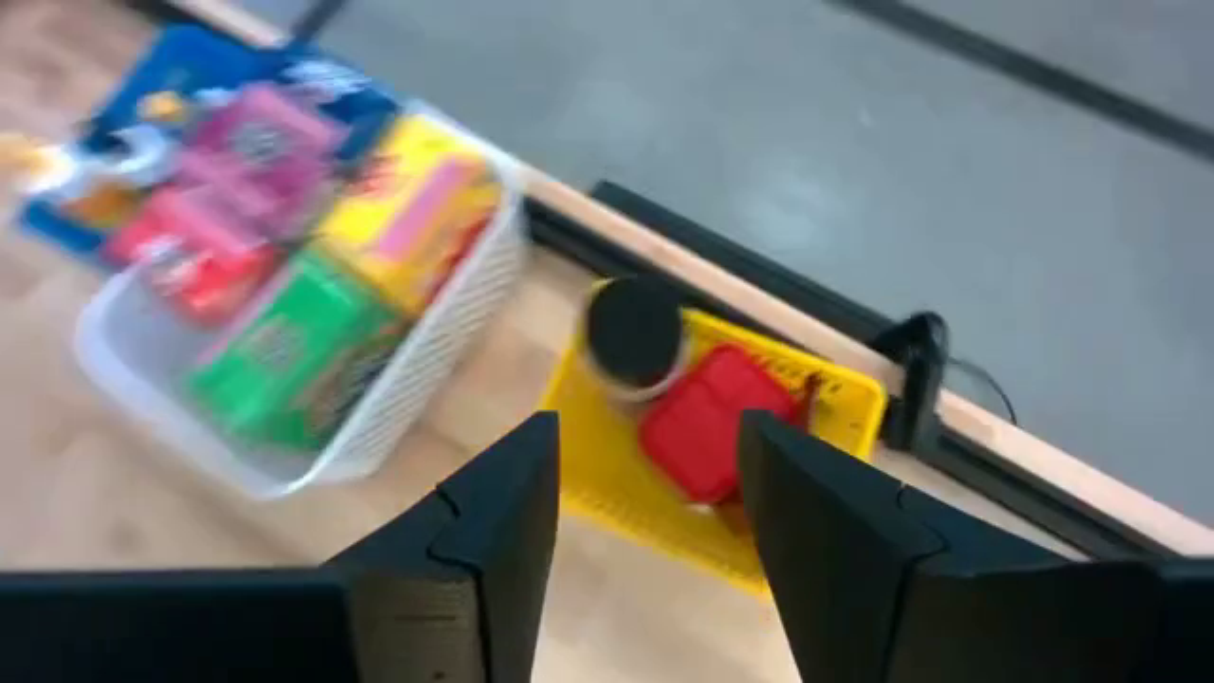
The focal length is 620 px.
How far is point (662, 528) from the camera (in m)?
0.327
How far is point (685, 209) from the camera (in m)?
1.280
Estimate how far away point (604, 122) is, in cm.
134.9
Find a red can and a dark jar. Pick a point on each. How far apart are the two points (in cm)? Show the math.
Red can: pixel (706, 435), depth ≈ 26.4 cm
Dark jar: pixel (632, 327), depth ≈ 24.5 cm
Offset across the image ≈ 5.6 cm
Depth offset = 26.4 - 24.5 = 1.9 cm
Total distance = sqrt(offset across the image^2 + depth offset^2) = sqrt(5.6^2 + 1.9^2) = 5.9 cm
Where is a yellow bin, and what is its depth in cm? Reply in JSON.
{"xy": [833, 403], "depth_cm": 32.3}
